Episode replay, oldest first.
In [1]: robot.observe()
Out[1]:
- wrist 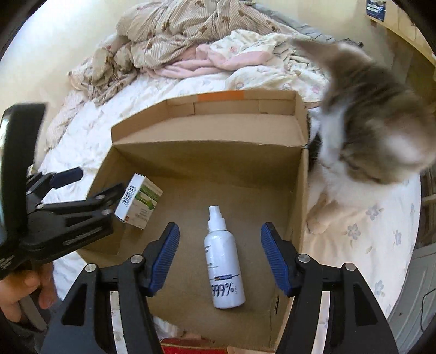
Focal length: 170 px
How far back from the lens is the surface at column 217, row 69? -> about 0.40 m
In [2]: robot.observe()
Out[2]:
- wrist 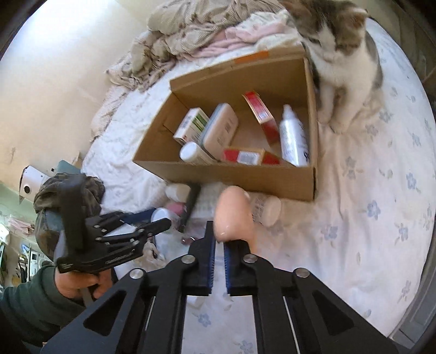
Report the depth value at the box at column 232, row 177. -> about 0.19 m
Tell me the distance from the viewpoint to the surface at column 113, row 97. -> about 1.13 m
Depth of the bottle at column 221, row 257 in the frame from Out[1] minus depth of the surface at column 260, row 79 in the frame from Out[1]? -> about -0.10 m
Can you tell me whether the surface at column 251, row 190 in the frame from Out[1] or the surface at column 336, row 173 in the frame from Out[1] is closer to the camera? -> the surface at column 336, row 173 in the frame from Out[1]
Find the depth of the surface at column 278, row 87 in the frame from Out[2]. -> about 0.24 m
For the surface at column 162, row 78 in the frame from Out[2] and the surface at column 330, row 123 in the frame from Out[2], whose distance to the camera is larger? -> the surface at column 162, row 78 in the frame from Out[2]
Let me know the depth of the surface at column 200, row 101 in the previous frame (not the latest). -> about 0.33 m
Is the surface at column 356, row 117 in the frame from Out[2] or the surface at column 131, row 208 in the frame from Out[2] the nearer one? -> the surface at column 356, row 117 in the frame from Out[2]
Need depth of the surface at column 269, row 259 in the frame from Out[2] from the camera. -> about 0.19 m
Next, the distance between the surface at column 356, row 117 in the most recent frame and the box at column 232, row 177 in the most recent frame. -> about 0.23 m
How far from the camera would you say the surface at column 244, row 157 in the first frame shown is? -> about 0.18 m
